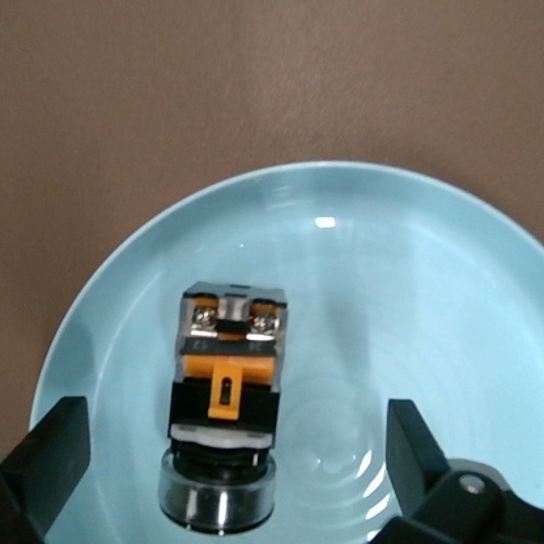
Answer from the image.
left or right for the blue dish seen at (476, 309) right
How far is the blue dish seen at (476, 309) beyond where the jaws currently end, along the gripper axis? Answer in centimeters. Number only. 0.6
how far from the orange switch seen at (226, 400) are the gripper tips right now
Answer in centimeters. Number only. 3.1
